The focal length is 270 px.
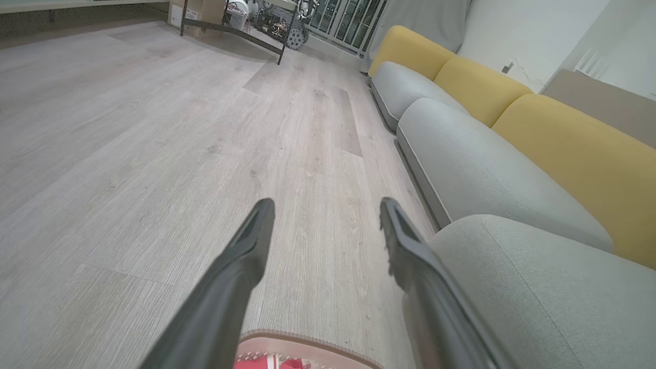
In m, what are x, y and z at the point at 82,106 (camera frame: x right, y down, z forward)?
(-0.831, -0.265, 0.885)

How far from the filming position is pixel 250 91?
1529 millimetres

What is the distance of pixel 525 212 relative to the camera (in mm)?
818

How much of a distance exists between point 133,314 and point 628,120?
2.148 metres

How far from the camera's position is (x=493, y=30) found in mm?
2565

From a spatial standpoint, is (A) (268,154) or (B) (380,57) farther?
(B) (380,57)

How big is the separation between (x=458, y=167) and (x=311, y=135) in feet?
2.344

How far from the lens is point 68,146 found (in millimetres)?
734

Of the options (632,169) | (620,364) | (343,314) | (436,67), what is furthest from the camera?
(436,67)

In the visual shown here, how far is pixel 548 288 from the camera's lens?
1.515 ft

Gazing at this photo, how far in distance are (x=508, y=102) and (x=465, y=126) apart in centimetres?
69.8

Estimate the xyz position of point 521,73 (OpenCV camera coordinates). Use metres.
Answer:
(1.565, -0.903, 2.064)

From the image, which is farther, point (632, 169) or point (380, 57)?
point (380, 57)

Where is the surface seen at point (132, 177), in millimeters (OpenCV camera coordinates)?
(-542, -19, 743)

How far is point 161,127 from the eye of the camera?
96.6cm

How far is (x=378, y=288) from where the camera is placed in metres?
0.782

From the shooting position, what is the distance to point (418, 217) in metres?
1.172

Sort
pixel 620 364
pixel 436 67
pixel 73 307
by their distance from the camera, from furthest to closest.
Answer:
pixel 436 67, pixel 73 307, pixel 620 364

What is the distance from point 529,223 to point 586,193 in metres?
0.585

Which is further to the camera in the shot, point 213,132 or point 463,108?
point 463,108

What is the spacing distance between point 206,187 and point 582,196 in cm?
152.2

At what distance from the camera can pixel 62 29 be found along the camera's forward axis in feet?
4.034

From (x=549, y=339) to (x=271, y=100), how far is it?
151.2 cm
